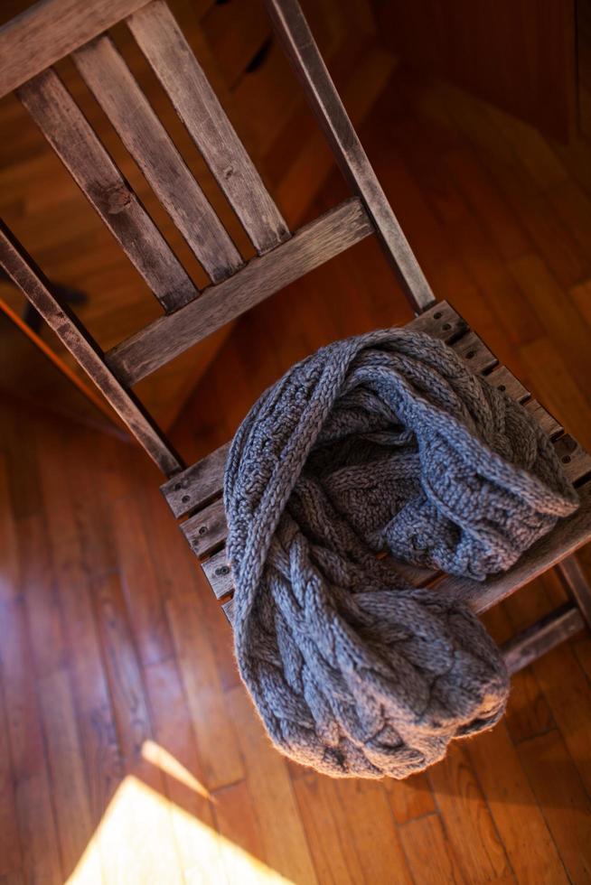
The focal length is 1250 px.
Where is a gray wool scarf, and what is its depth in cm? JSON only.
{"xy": [358, 506], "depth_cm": 140.3}
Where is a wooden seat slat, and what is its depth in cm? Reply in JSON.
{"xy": [196, 482], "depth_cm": 152.5}
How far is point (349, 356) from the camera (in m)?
1.402
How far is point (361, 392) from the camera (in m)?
1.419
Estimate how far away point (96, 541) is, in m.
2.061
